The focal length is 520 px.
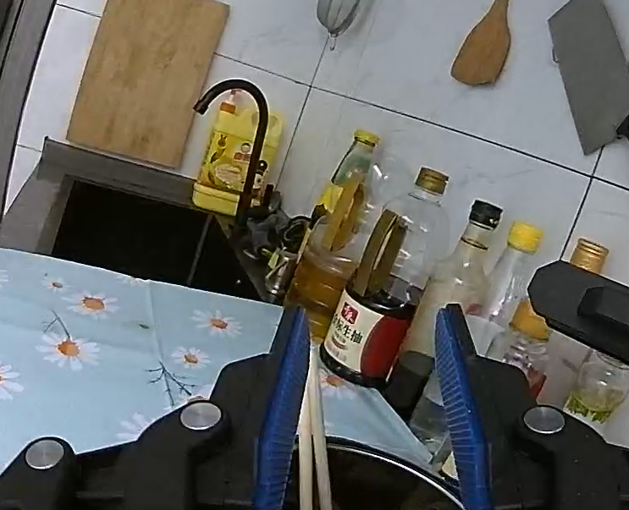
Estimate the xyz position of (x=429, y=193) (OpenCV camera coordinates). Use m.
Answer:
(0.129, -0.069, 0.574)

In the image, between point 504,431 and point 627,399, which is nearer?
point 504,431

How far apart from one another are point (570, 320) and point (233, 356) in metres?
0.467

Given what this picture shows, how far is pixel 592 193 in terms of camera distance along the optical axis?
1.479 feet

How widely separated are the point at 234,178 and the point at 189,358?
1.991ft

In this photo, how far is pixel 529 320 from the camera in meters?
0.376

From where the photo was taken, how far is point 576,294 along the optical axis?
0.485ft

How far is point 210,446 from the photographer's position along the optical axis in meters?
0.080

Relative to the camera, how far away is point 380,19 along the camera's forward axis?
908mm

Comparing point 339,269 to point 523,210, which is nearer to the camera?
point 523,210

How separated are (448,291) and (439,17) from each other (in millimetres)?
456

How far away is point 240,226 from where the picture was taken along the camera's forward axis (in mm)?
1032

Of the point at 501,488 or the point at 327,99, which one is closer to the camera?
the point at 501,488

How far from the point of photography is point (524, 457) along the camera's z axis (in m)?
0.072

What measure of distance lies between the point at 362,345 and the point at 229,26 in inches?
30.14

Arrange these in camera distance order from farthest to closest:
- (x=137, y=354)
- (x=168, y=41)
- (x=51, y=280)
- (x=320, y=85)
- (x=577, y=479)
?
(x=320, y=85) > (x=168, y=41) > (x=51, y=280) > (x=137, y=354) > (x=577, y=479)

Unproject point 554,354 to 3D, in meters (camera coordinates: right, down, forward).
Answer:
(0.196, 0.088, 0.398)

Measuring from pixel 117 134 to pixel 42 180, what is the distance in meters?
0.203

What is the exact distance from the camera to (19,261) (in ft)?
1.863

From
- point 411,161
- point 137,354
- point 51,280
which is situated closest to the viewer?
point 137,354

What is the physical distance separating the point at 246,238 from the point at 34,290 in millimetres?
510

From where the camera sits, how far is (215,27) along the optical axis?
1003 millimetres

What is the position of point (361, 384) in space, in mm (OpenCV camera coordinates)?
(52, 152, 600)
